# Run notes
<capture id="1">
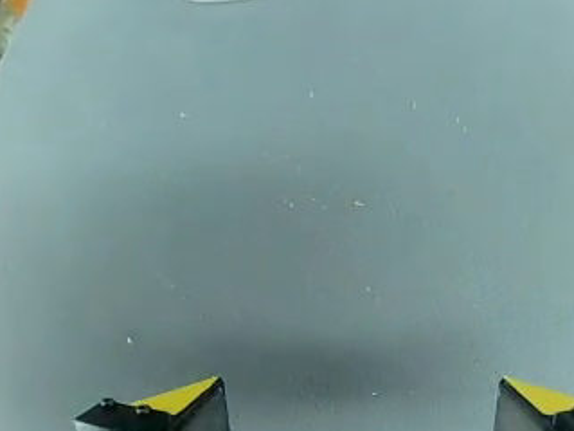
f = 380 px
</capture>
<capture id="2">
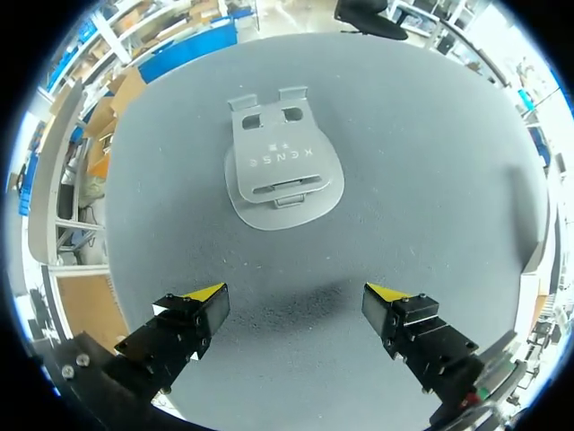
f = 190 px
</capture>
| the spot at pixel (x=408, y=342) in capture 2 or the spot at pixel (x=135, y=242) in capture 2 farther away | spot at pixel (x=135, y=242) in capture 2 |
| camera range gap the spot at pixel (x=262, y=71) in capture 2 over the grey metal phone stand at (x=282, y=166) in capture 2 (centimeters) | 3.8 |
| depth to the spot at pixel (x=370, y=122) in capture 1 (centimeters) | 16.7 |
